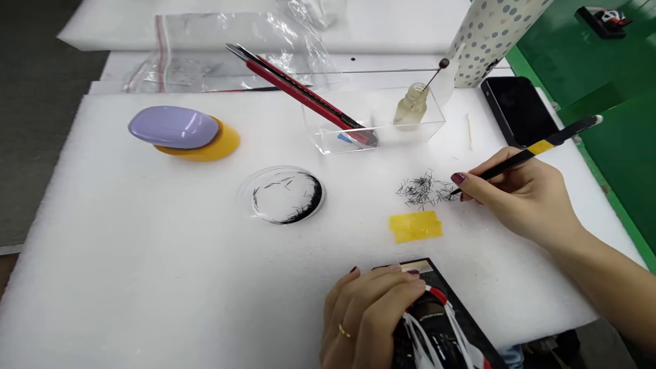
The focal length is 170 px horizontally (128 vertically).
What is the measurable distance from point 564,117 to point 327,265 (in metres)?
0.398

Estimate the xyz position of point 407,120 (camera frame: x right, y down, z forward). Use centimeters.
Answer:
(7.2, -8.0, 14.2)

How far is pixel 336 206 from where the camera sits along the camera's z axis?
0.179 m

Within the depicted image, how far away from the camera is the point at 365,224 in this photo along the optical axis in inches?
6.59

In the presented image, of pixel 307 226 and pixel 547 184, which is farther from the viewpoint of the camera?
pixel 307 226

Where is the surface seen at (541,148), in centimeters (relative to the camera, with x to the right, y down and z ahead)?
(15.7, -3.7, 8.2)

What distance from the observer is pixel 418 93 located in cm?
12.4

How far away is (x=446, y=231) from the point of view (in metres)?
0.145

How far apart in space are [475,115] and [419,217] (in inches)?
7.68

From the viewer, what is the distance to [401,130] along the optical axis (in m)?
0.166

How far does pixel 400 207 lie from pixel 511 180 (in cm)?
10.9

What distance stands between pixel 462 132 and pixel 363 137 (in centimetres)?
12.9

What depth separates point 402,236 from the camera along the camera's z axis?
0.155m

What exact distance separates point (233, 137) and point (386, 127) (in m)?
0.170

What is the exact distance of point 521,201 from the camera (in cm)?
8.5

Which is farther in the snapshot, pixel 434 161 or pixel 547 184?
pixel 434 161

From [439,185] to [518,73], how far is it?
0.321 m

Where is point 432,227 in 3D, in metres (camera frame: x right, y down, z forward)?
(0.105, 0.061, 0.150)

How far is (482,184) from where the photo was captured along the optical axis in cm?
10.7

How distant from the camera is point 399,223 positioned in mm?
159
